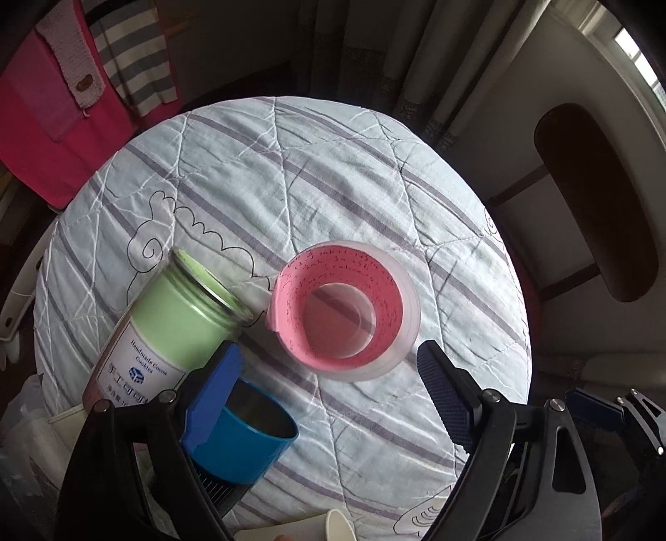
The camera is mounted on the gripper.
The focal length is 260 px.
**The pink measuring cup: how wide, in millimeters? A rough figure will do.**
73 millimetres

